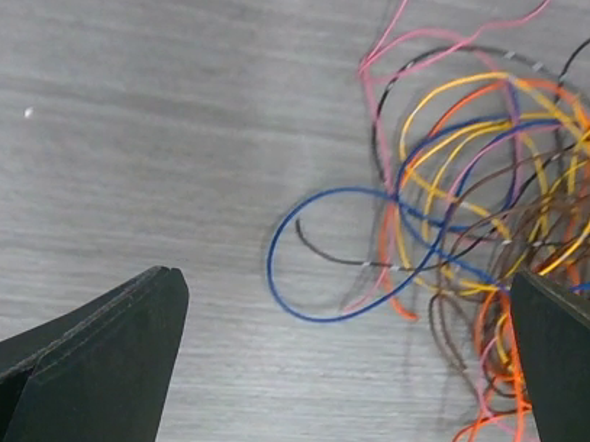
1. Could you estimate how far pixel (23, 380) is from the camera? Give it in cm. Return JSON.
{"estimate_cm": 8.3}
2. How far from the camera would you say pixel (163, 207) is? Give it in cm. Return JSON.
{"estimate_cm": 25.8}
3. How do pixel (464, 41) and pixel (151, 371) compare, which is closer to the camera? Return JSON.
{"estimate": "pixel (151, 371)"}
